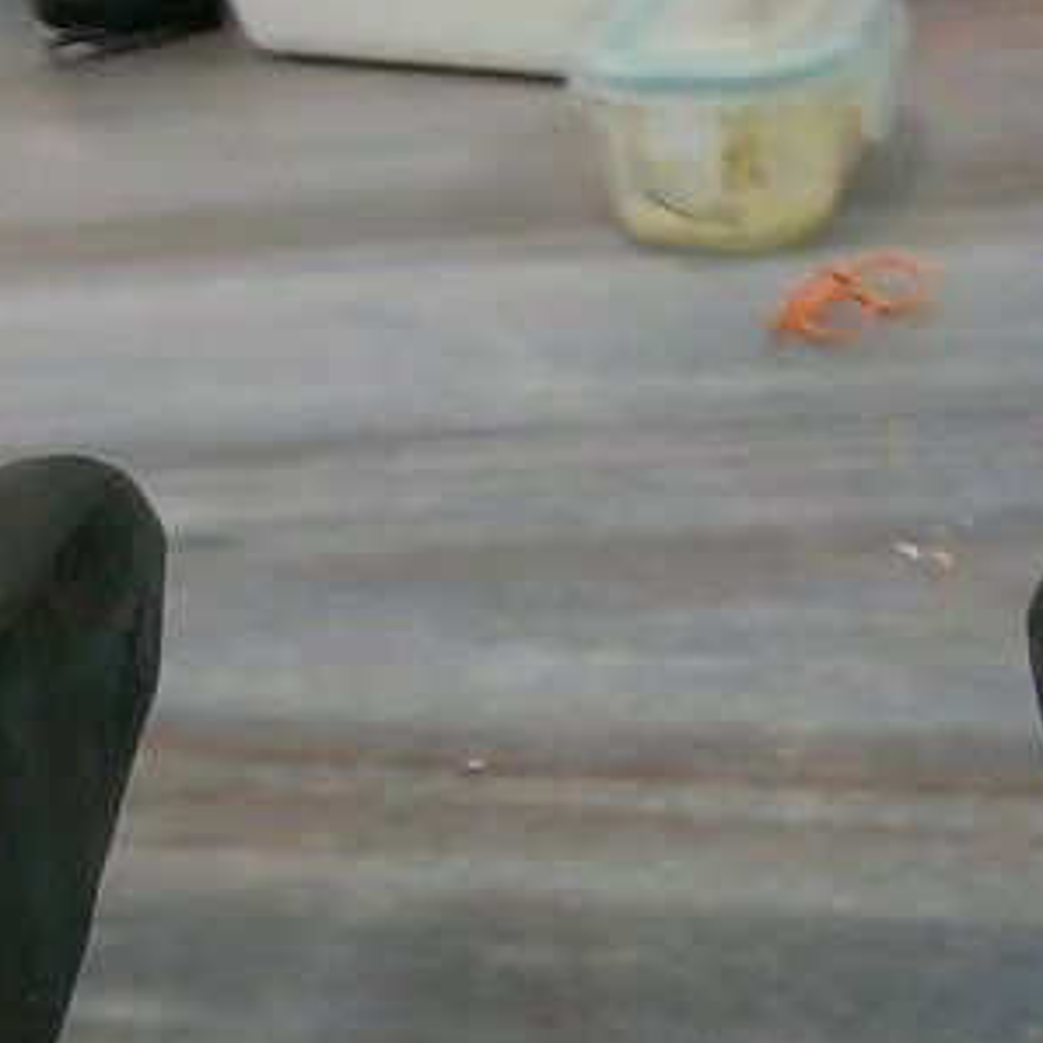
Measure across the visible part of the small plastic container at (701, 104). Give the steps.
True size ≈ 6.8 cm
Edges: (587, 113), (898, 89)
Apparent size = √((898 - 587)² + (113 - 89)²) = 312 px
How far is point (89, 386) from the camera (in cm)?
28.2
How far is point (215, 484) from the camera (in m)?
0.242
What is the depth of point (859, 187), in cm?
30.8
